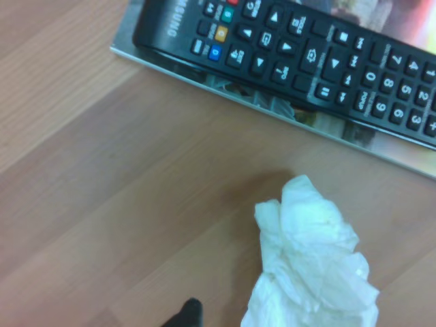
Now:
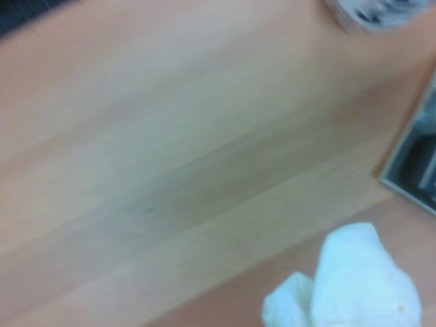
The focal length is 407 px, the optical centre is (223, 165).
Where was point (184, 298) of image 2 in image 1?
out of view
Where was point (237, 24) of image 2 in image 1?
out of view
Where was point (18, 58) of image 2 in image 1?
out of view
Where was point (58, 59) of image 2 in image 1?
out of view
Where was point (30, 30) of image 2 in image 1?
out of view
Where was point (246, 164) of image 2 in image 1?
out of view
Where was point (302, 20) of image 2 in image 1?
out of view
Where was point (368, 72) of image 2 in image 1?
out of view
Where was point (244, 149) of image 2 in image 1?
out of view
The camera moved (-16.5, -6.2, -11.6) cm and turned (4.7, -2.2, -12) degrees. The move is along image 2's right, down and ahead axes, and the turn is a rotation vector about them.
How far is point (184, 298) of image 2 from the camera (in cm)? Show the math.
Match in image 1: out of view, so can't triangulate
Estimated depth ≈ 31.1 cm
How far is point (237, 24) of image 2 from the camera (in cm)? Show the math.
Match in image 1: out of view, so can't triangulate
Estimated depth ≈ 31.3 cm
